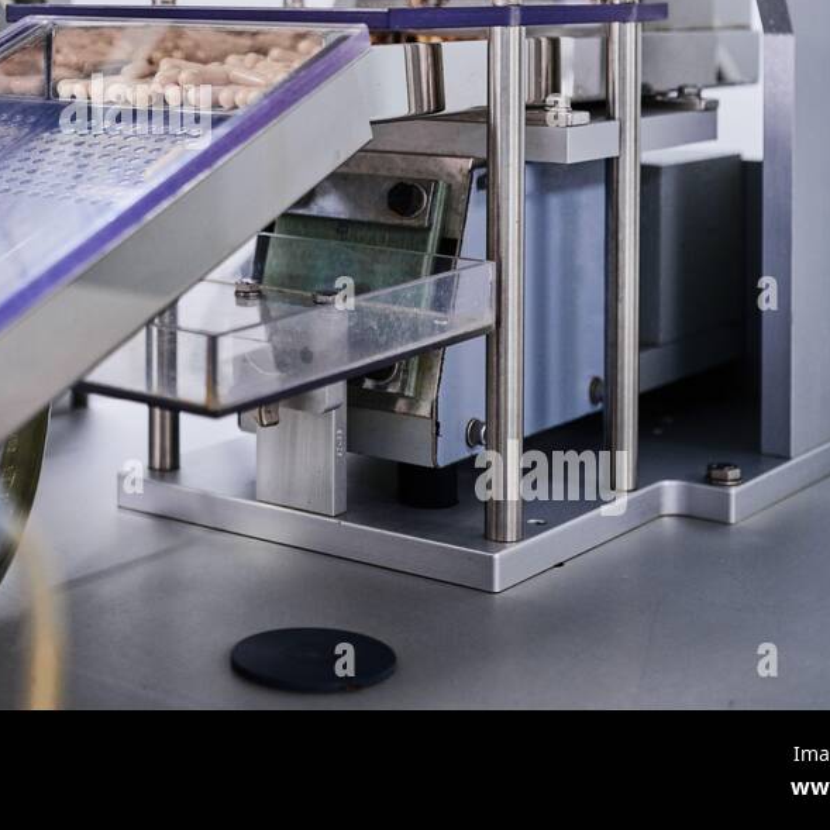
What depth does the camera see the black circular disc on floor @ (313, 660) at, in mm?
988 millimeters.
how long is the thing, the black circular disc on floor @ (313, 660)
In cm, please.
6.1 centimeters.
